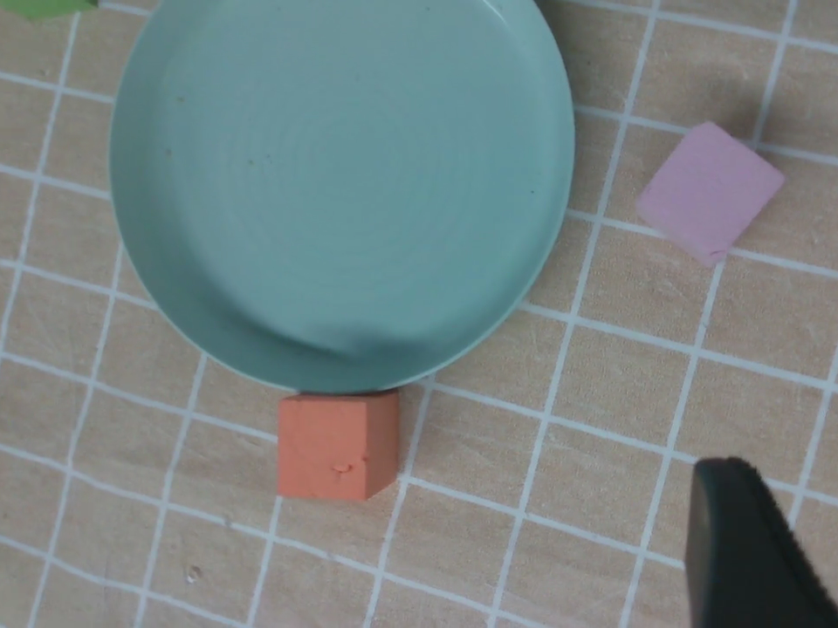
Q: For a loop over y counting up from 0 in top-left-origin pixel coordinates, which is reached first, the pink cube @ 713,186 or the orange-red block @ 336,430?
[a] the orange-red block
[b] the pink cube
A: b
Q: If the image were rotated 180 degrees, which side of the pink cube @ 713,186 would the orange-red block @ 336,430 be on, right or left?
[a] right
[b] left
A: a
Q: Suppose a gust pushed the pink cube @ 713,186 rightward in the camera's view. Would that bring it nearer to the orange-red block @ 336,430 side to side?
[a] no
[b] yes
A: a
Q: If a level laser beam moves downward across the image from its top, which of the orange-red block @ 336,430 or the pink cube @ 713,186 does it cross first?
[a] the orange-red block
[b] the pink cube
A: b
